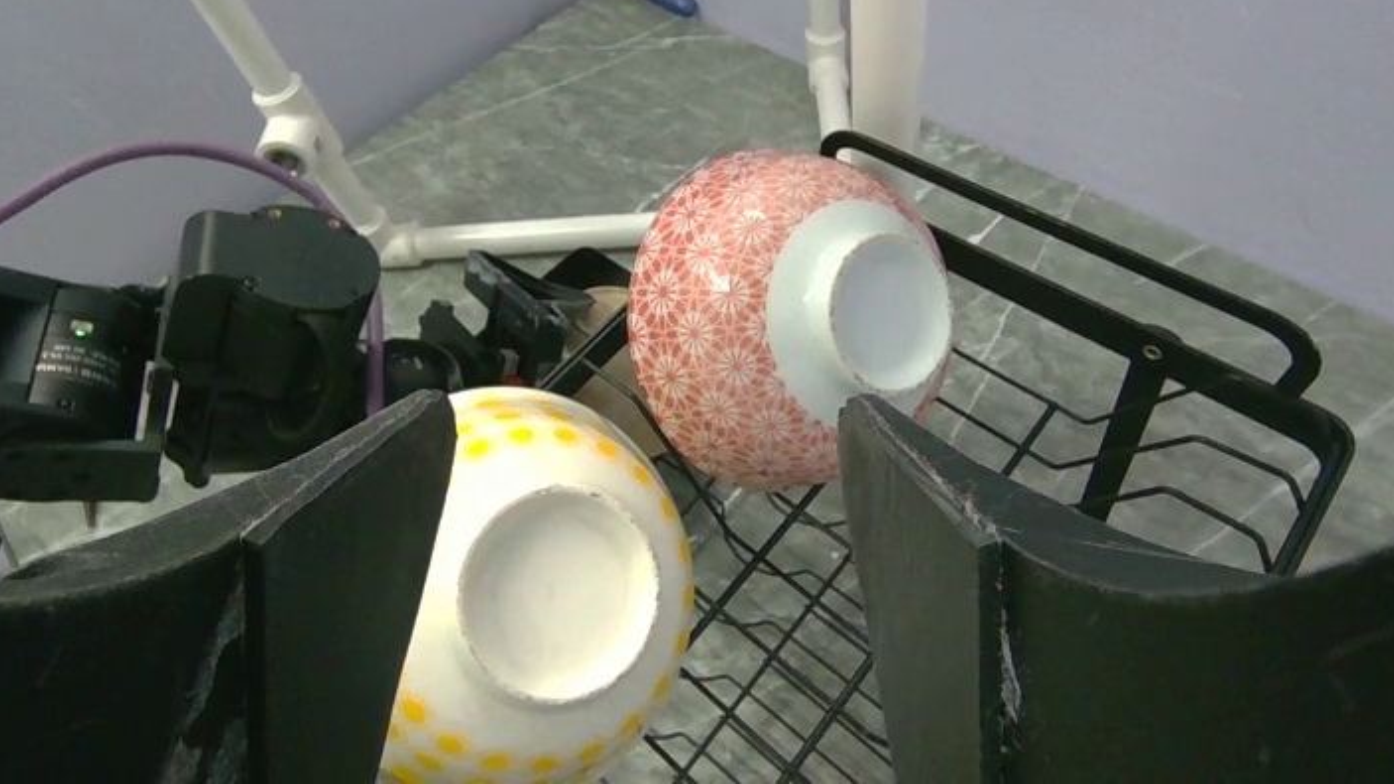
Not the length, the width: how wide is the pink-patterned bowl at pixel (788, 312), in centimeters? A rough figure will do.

9 cm.

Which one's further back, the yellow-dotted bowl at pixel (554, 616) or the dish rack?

The dish rack.

